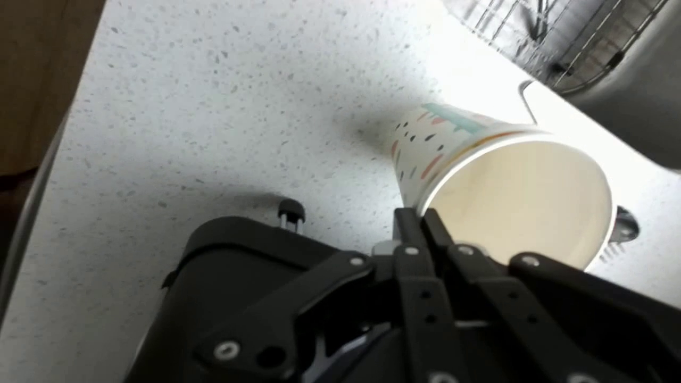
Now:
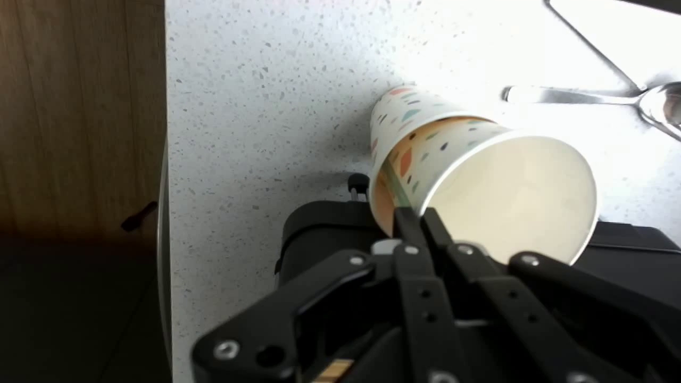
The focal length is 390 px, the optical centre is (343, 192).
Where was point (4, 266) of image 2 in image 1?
out of view
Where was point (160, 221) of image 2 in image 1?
[35, 188]
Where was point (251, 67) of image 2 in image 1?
[208, 46]
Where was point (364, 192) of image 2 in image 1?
[294, 222]
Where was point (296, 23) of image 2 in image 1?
[275, 18]
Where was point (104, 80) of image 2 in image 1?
[28, 16]
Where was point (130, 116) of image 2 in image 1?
[46, 65]
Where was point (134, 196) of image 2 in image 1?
[19, 154]
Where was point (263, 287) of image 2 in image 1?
[142, 299]
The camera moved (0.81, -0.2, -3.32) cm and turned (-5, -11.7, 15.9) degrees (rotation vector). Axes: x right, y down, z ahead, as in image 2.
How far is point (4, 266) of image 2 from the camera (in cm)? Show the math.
Same point in image 1: out of view, so can't triangulate
Estimated depth ~ 125.9 cm
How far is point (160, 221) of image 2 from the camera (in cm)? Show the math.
Same point in image 1: (35, 188)
Lens distortion: small
With the camera's turn undone = (35, 188) rotated by (5, 11.7, -15.9) degrees = (152, 221)
Disparity in x = 152 - 160 = -8 px, too small to triangulate
Estimated depth ~ 41.7 cm
